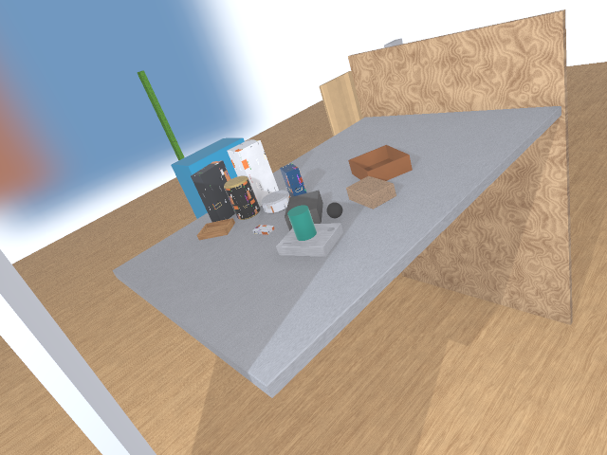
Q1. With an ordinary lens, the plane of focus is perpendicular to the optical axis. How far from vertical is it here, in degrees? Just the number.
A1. 26

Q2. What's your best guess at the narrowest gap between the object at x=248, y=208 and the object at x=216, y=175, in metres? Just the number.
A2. 0.023

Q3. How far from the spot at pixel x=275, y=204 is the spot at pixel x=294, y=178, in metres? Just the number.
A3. 0.093

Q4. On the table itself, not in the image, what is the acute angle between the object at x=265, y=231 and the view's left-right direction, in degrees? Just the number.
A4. 35

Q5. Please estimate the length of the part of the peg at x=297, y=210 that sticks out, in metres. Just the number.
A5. 0.065

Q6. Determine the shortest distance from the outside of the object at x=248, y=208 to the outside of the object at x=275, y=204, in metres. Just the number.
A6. 0.014

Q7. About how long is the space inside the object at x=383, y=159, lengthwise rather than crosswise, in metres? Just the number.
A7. 0.134

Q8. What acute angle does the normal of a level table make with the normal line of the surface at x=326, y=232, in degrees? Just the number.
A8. 6

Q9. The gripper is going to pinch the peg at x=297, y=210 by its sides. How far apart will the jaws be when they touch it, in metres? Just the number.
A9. 0.049

